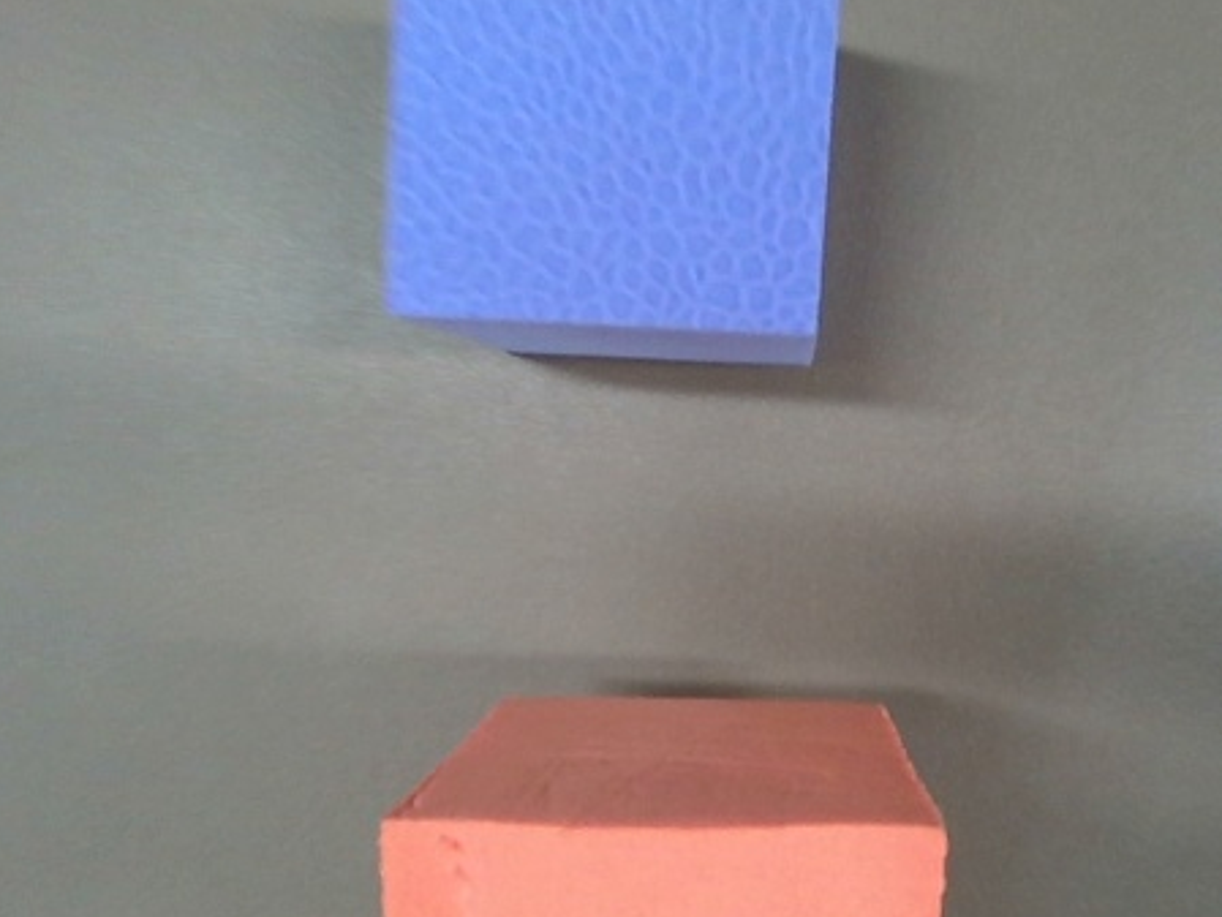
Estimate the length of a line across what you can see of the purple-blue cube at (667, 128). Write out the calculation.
Real size: about 5.9 cm
Endpoints: (394, 118), (829, 134)
Size in pixels = sqrt((829 - 394)^2 + (134 - 118)^2) = 435 px
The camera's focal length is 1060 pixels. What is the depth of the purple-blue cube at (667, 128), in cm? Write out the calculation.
Distance = focal length * real size / size in pixels = 1060 * 5.9 / 435 = 14.4 cm
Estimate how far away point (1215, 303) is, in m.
0.198
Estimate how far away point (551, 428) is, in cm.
20.5
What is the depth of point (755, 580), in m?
0.207
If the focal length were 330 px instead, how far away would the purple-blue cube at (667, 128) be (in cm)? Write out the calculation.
Distance = focal length * real size / size in pixels = 330 * 5.9 / 435 = 4.5 cm
